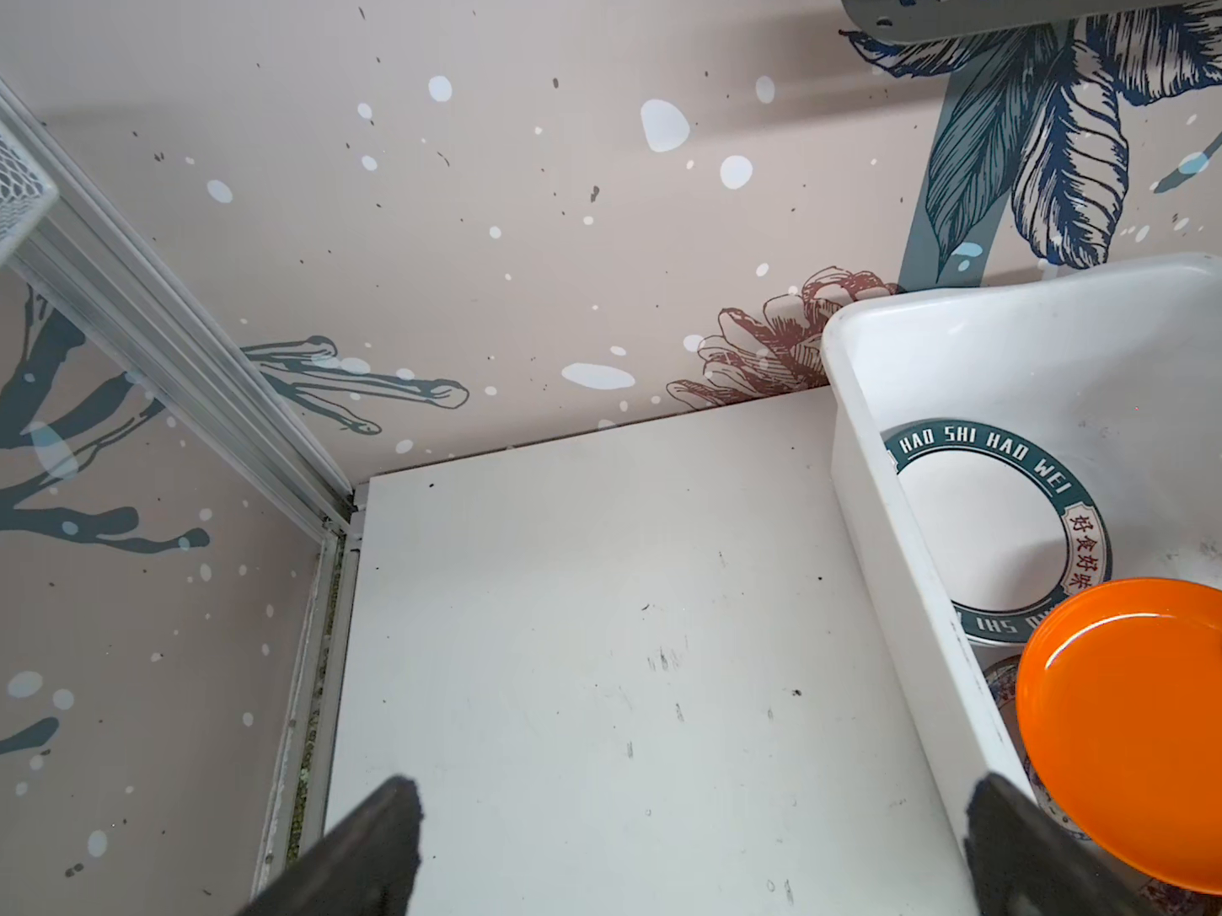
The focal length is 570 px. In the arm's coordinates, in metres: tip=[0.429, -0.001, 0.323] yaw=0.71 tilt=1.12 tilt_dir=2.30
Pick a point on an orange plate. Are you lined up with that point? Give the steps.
Orange plate: pixel (1208, 770)
Spot straight below the gripper: (712, 904)
Gap right in the picture ≈ 0.275 m
Gap up in the picture ≈ 0.048 m
Picture right, in the arm's axes = (cos(yaw), sin(yaw)) = (cos(0.71), sin(0.71)) = (0.758, 0.652)
Picture up, in the arm's axes = (-sin(yaw), cos(yaw)) = (-0.652, 0.758)
Move = gap right · picture right + gap up · picture up = 0.275 · (0.758, 0.652) + 0.048 · (-0.652, 0.758) = (0.177, 0.216) m
New position = tip + move = (0.429, -0.001) + (0.177, 0.216) = (0.606, 0.215) m
Length of the move = √(0.177² + 0.216²) = 0.279 m
Lined up (within 0.02 m)? 0.279 ≥ 0.02, so no
